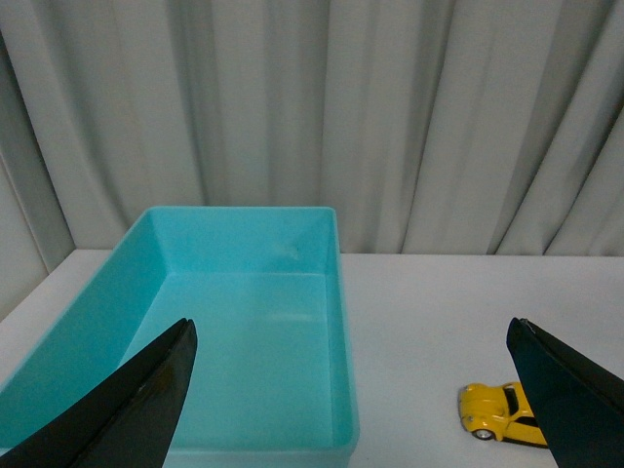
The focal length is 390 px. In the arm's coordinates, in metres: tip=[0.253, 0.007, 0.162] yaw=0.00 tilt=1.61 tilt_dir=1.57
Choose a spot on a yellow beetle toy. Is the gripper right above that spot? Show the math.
Yellow beetle toy: pixel (489, 412)
Spot straight below the gripper: below the picture
Error right in the picture ≈ 0.152 m
Error up in the picture ≈ 0.144 m
Picture right, in the arm's axes = (cos(yaw), sin(yaw)) = (cos(0.00), sin(0.00)) = (1.000, 0.000)
Picture up, in the arm's axes = (-sin(yaw), cos(yaw)) = (0.000, 1.000)
Move = error right × picture right + error up × picture up = 0.152 × (1.000, 0.000) + 0.144 × (0.000, 1.000) = (0.152, 0.144) m
New position = tip + move = (0.253, 0.007) + (0.152, 0.144) = (0.405, 0.151) m
Length of the move = √(0.152² + 0.144²) = 0.209 m
Lined up (within 0.02 m)? 0.209 ≥ 0.02, so no
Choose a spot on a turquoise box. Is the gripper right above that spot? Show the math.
Turquoise box: pixel (245, 352)
Spot straight below the gripper: below the picture
Error right in the picture ≈ -0.074 m
Error up in the picture ≈ 0.242 m
Picture right, in the arm's axes = (cos(yaw), sin(yaw)) = (cos(0.00), sin(0.00)) = (1.000, 0.000)
Picture up, in the arm's axes = (-sin(yaw), cos(yaw)) = (0.000, 1.000)
Move = error right × picture right + error up × picture up = -0.074 × (1.000, 0.000) + 0.242 × (0.000, 1.000) = (-0.074, 0.242) m
New position = tip + move = (0.253, 0.007) + (-0.074, 0.242) = (0.179, 0.249) m
Length of the move = √((-0.074)² + 0.242²) = 0.253 m
Lined up (within 0.02 m)? 0.253 ≥ 0.02, so no
